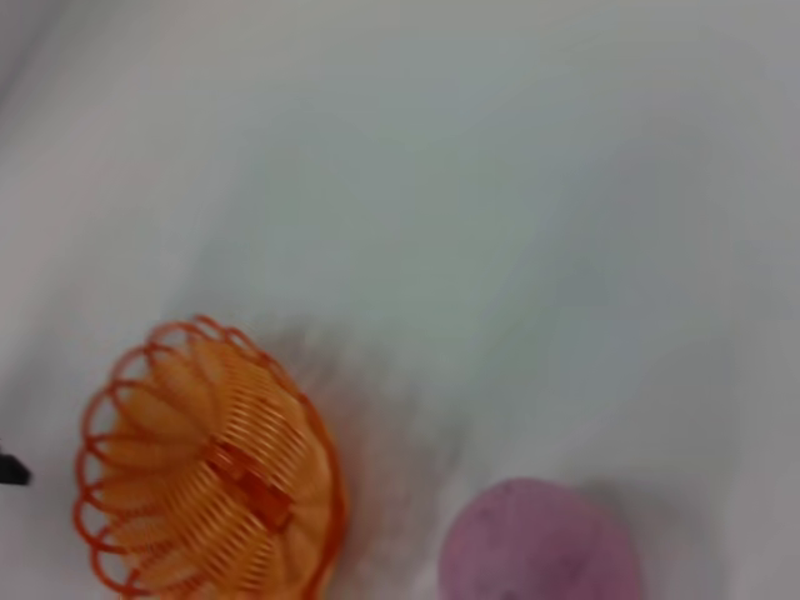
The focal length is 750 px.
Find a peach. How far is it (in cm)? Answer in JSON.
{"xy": [539, 551], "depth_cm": 23.3}
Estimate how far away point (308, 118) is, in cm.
46.4
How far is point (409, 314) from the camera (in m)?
0.36
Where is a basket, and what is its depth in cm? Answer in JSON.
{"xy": [205, 470], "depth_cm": 37.3}
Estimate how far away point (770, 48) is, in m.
0.31
